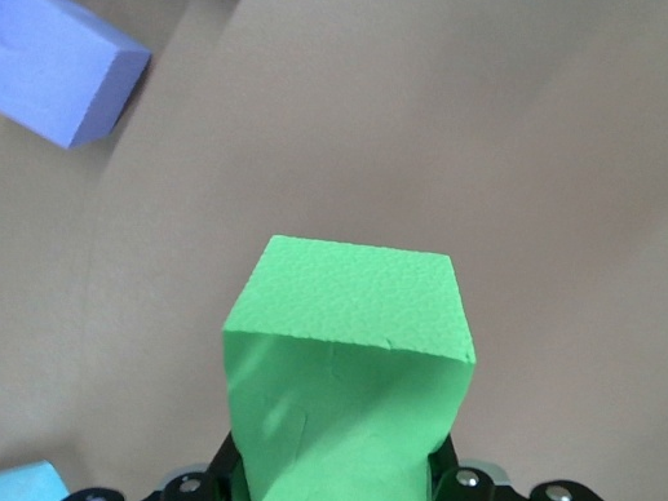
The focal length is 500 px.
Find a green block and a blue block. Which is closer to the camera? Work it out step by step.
Green block: at (349, 347), depth ≈ 11.3 cm
Blue block: at (41, 60), depth ≈ 24.6 cm
Compare the depths: 11.3 < 24.6
Closer: green block
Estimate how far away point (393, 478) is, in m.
0.128
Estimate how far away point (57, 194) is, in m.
0.327
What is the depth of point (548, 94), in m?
0.338
